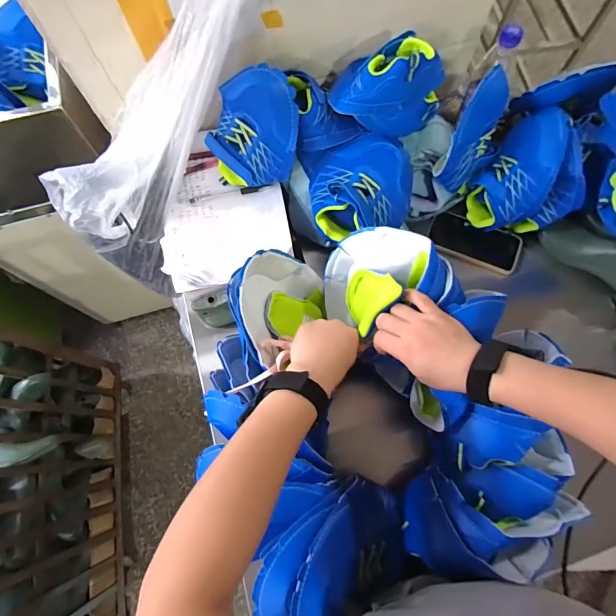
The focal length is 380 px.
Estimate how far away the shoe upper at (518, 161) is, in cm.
61.7
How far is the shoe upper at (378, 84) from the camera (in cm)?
54.9
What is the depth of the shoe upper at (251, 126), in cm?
56.9
